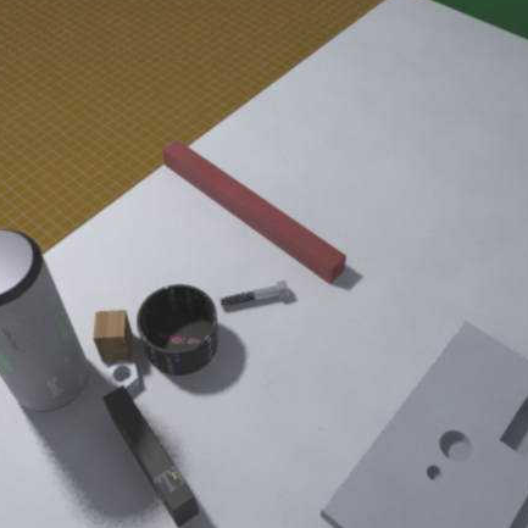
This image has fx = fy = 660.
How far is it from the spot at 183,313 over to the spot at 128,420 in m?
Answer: 0.101
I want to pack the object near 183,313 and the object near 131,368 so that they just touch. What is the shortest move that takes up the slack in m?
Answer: 0.010
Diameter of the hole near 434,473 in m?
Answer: 0.009
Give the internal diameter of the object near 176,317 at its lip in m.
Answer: 0.051
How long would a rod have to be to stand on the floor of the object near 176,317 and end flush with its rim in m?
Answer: 0.031
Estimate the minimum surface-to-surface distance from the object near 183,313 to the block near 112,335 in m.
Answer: 0.008
